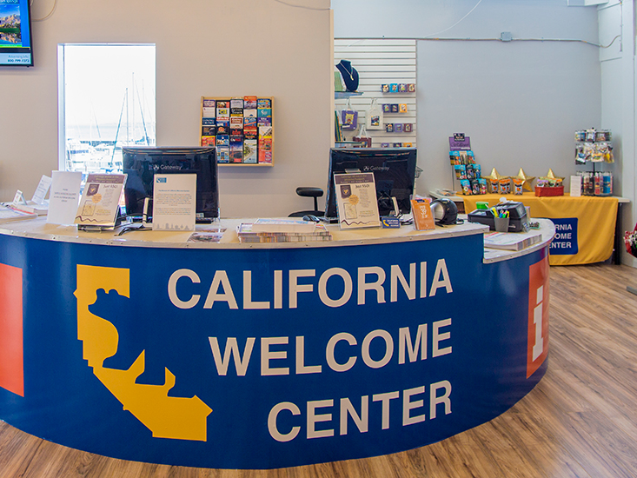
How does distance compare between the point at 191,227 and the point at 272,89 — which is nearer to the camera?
the point at 191,227

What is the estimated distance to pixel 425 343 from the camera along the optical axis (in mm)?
2505

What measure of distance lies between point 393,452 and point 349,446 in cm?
21

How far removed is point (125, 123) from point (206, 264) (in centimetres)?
331

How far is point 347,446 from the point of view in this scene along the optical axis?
2.42m

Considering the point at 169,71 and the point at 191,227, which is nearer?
the point at 191,227

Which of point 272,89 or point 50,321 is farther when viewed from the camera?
point 272,89

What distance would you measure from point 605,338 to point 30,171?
469 cm

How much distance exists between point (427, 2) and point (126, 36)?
395 cm

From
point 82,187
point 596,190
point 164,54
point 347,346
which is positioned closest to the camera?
point 347,346

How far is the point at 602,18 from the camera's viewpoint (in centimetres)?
723

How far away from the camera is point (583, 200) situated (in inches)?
269

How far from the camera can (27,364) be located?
255 centimetres

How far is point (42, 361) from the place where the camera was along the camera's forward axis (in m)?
2.49

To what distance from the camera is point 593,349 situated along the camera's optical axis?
12.9 ft

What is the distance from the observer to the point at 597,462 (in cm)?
245

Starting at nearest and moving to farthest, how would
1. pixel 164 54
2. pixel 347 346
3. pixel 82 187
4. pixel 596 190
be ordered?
1. pixel 347 346
2. pixel 82 187
3. pixel 164 54
4. pixel 596 190

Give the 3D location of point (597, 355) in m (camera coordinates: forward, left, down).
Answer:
(3.81, -1.80, 0.76)

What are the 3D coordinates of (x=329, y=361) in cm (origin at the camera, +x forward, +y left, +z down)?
(236, -4, 50)

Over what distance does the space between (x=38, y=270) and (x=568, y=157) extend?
22.0 ft

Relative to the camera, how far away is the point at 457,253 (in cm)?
258

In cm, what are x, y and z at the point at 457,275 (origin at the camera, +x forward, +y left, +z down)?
(259, -62, 16)

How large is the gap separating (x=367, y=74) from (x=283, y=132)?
8.60ft
